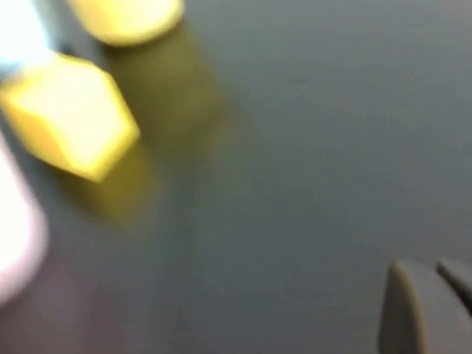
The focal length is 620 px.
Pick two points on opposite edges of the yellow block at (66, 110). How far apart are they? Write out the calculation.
True size ~ 5.9 cm
Edge pixels: (40, 69), (106, 172)
Size in the image = sqrt((106 - 40)**2 + (172 - 69)**2) = 122 px
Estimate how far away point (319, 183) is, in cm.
24.4
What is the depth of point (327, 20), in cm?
32.9
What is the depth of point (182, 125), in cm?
29.6
